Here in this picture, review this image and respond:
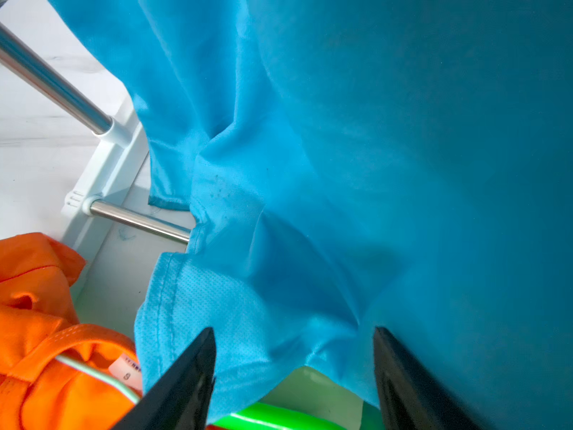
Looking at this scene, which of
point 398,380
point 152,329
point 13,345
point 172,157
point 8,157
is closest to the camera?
point 398,380

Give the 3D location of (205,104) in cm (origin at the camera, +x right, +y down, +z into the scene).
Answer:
(-5.2, -6.6, 15.3)

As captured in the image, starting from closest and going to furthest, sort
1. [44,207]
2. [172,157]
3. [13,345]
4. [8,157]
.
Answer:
[13,345] → [172,157] → [44,207] → [8,157]

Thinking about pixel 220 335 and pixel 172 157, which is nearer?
pixel 220 335

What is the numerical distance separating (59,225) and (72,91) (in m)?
0.13

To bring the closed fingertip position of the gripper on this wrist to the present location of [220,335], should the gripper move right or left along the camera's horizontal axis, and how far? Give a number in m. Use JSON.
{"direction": "left", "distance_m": 0.037}

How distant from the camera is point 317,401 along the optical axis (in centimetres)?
24.1

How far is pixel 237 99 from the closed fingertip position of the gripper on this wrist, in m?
0.12

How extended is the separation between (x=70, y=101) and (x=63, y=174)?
0.468 feet

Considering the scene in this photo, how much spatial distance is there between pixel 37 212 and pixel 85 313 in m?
0.14

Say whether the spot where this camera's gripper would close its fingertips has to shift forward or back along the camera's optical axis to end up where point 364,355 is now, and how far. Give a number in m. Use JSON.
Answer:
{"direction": "forward", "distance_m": 0.031}

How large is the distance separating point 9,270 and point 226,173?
19.3 cm

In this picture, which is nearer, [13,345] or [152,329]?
[152,329]

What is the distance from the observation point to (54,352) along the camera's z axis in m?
0.15

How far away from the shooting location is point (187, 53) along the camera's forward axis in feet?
0.42

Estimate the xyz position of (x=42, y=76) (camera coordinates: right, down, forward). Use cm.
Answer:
(-19.5, -10.4, 19.4)

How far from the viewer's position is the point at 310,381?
246 millimetres

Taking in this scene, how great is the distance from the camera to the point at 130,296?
275mm

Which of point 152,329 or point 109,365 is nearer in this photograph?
point 152,329

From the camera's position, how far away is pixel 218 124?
6.52 inches

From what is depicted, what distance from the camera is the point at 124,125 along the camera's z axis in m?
0.28

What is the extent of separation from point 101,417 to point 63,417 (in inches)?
0.87

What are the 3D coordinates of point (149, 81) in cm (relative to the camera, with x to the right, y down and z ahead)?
(-9.2, -8.4, 16.1)

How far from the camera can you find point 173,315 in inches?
4.98

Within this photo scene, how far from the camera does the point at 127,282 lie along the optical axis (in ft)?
0.91

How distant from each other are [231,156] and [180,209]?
0.498ft

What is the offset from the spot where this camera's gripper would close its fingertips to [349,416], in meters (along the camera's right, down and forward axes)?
(0.058, 0.134, 0.140)
